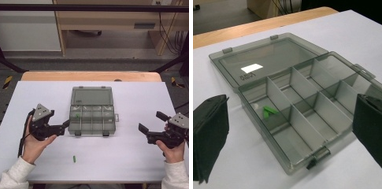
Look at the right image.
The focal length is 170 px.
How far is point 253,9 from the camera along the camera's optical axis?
74.04 inches

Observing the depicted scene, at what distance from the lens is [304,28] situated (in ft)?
1.55

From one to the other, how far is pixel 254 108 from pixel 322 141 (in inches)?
4.62

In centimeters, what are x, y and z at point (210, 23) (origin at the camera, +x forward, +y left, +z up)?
(162.6, 76.0, 70.5)

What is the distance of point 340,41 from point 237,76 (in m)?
0.28

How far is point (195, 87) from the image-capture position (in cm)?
28.1

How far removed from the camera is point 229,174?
197mm

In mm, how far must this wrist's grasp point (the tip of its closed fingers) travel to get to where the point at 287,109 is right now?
112

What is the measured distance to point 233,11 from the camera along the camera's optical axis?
185.7 cm

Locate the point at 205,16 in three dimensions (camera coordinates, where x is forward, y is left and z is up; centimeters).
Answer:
(170.8, 85.9, 81.0)

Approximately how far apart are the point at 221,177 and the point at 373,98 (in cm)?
18.5

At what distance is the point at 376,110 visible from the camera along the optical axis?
0.262 ft

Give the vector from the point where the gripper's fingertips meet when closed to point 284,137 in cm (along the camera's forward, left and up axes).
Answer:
(12.4, 0.4, -5.2)

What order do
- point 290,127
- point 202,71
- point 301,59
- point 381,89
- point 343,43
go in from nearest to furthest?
point 290,127, point 381,89, point 202,71, point 301,59, point 343,43

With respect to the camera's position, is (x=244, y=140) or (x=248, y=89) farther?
(x=248, y=89)

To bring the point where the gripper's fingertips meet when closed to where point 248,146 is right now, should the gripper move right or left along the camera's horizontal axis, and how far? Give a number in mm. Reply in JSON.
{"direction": "left", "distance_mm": 52}

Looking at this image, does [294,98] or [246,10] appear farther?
[246,10]

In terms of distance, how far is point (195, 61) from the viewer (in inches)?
12.81

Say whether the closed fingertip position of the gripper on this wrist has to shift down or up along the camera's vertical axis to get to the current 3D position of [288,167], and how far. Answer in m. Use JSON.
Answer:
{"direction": "down", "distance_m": 0.068}

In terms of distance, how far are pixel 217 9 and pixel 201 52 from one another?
1852mm

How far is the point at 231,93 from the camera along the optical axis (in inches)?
11.12

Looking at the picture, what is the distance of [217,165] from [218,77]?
16.2 centimetres

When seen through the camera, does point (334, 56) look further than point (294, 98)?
Yes

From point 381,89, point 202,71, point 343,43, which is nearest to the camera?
point 381,89

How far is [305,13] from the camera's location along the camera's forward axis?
1.922 ft

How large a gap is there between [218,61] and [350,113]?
252 mm

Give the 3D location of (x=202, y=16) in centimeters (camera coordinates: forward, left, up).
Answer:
(171.0, 89.4, 82.0)
